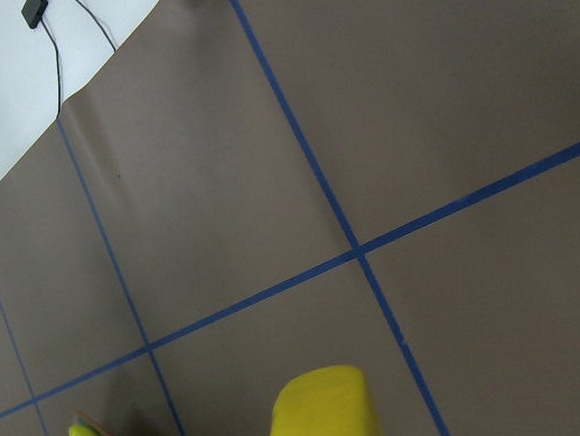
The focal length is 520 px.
I'd like to know which is nearer the camera: point x=203, y=267 or point x=505, y=221.
point x=505, y=221

I'd like to know which is nearer the camera: point x=18, y=380 or point x=262, y=230.
point x=262, y=230

I'd like to know which is nearer the camera: point x=327, y=345 or point x=408, y=146.
point x=408, y=146

What's the distance to point x=262, y=328 from the camera position?
65.3cm

